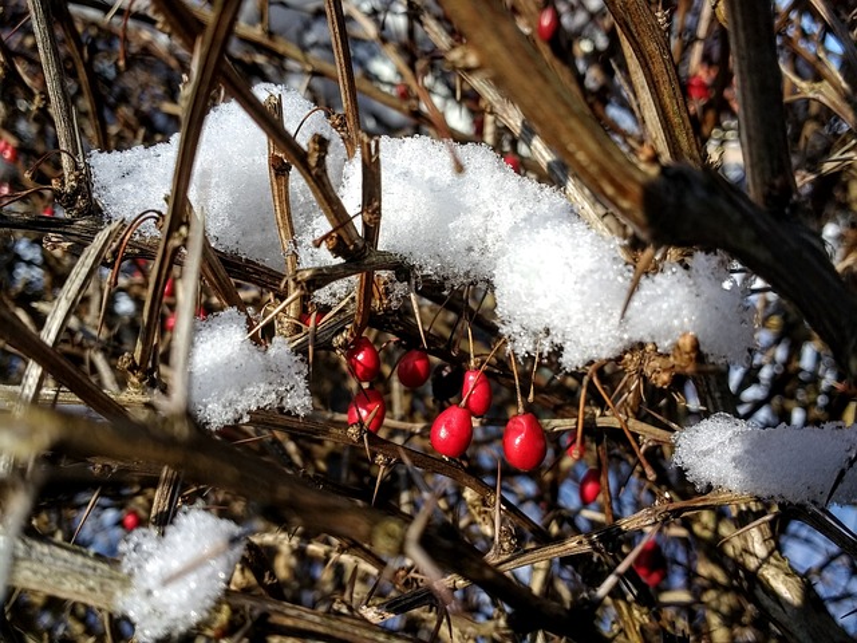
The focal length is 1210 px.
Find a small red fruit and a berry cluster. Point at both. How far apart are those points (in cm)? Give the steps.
Small red fruit: pixel (524, 442), depth: about 20.2 cm
Berry cluster: pixel (447, 419), depth: about 20.2 cm
Gap across the image: about 1.3 cm
Depth gap = 20.2 - 20.2 = 0.0 cm
Straight-line distance = sqrt(gap across the image^2 + depth gap^2) = sqrt(1.3^2 + 0.0^2) = 1.3 cm
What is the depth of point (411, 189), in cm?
19.9
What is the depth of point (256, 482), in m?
0.138
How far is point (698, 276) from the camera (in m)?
0.176
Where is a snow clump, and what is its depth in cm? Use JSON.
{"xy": [243, 373], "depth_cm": 18.3}
